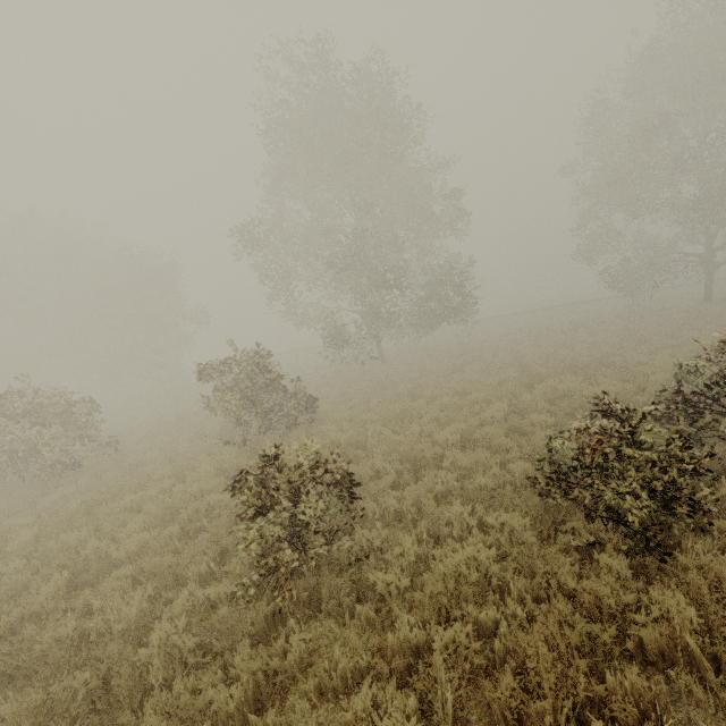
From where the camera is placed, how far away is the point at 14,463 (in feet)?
37.0

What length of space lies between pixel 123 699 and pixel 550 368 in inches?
631

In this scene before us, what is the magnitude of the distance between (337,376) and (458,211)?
12956mm

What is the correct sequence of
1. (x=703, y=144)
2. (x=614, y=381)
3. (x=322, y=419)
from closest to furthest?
(x=614, y=381) < (x=322, y=419) < (x=703, y=144)

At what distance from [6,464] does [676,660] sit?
1574cm

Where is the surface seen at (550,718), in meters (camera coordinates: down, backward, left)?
(2.88, -2.94, -1.52)

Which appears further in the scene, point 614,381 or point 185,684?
point 614,381

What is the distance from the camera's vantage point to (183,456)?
468 inches

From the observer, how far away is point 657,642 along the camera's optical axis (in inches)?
144

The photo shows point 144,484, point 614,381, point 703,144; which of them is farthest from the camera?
point 703,144

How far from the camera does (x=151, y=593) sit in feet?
17.3

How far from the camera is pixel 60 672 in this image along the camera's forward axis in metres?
4.48

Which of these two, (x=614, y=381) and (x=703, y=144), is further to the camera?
(x=703, y=144)

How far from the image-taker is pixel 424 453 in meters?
8.73

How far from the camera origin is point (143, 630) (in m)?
4.95

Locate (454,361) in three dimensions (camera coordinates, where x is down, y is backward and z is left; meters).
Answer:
(-0.09, -19.05, -4.79)

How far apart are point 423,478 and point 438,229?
18.2 metres

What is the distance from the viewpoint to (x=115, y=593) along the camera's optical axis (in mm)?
5590

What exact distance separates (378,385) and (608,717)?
1280 cm

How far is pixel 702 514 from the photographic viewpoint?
16.9 ft

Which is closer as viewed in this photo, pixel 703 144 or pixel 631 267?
pixel 703 144

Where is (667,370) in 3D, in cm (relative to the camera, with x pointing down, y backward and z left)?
(23, -1126, -945)

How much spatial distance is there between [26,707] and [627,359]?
16.9m
